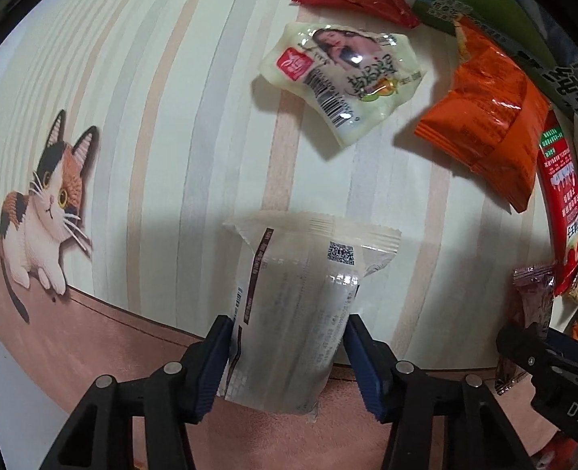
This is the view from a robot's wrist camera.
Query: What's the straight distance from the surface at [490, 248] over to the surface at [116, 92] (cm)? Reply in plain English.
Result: About 27.4 centimetres apart.
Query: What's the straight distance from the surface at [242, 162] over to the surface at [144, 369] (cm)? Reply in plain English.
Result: About 16.4 centimetres apart.
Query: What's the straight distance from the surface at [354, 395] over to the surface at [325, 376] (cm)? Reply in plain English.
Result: About 5.9 centimetres apart.
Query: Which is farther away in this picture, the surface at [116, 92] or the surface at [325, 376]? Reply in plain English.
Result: The surface at [116, 92].
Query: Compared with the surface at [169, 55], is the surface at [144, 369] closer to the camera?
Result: No.
